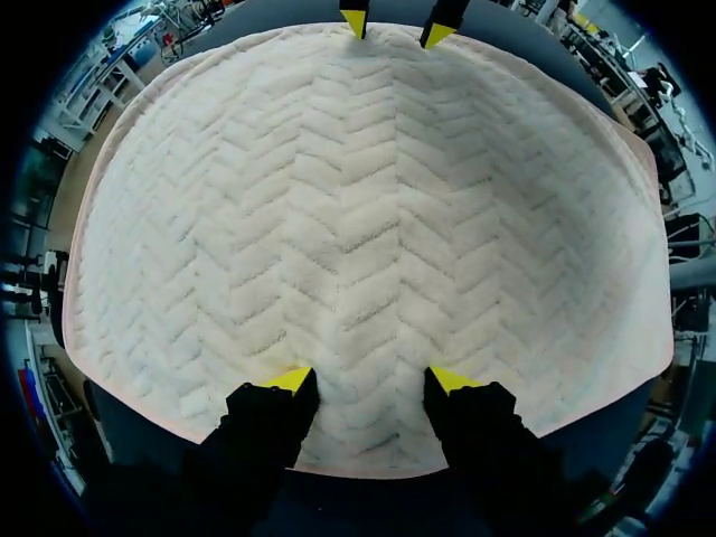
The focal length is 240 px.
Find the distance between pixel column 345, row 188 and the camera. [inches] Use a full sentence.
Along the camera's viewing axis, pixel column 345, row 188 is 4.1 inches out.

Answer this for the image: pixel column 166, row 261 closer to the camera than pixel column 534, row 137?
yep

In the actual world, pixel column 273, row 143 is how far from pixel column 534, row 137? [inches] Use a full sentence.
Pixel column 273, row 143 and pixel column 534, row 137 sit about 6.7 inches from each other.

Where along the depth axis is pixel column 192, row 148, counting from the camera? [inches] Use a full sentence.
The estimated depth of pixel column 192, row 148 from the camera is 3.9 inches.

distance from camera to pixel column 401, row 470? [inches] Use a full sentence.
The distance from the camera to pixel column 401, row 470 is 3.6 inches.

